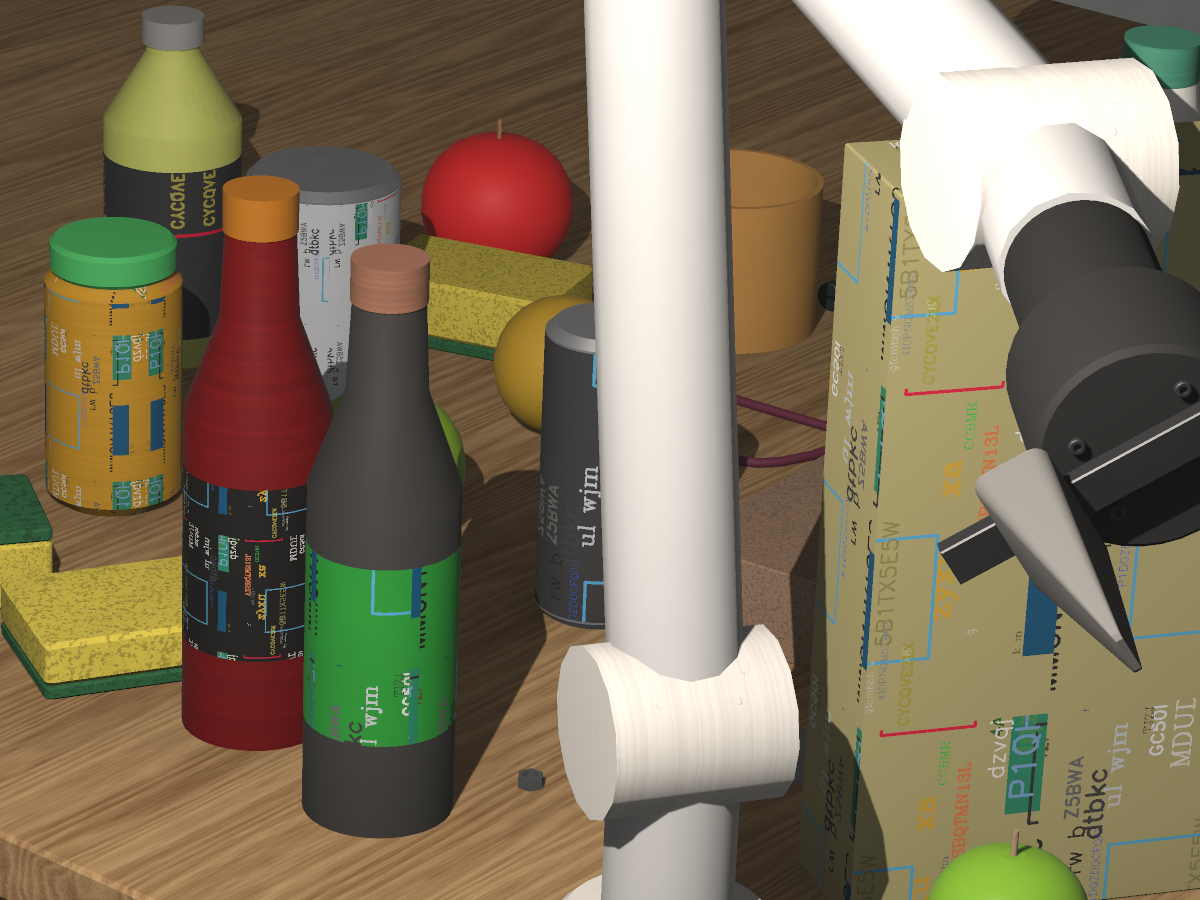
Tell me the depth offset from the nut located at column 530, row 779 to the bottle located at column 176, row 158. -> 0.36m
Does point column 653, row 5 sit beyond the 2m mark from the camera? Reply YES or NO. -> NO
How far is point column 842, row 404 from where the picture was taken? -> 1.67m
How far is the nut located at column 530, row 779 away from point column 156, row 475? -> 0.31m
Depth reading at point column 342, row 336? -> 2.14m
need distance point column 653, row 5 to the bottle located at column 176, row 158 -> 0.66m
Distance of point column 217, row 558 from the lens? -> 1.79m
